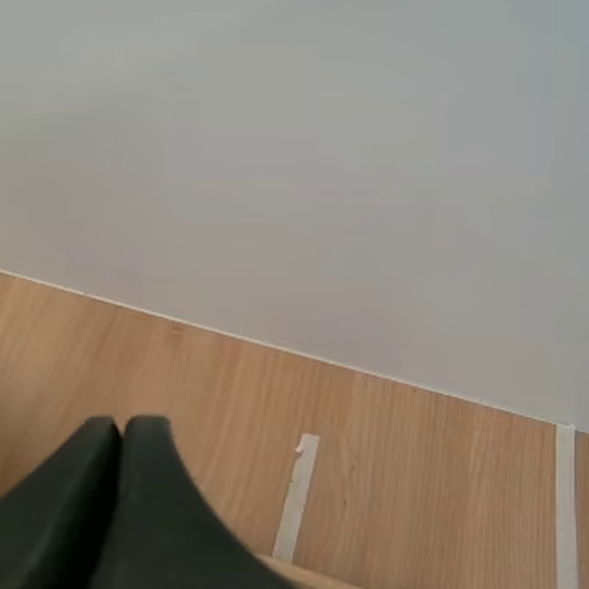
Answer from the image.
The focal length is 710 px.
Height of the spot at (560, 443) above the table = 0.000 meters
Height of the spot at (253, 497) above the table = 0.000 meters
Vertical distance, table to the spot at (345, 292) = 0.082 meters
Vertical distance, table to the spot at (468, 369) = 0.035 meters
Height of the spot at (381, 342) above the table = 0.039 meters
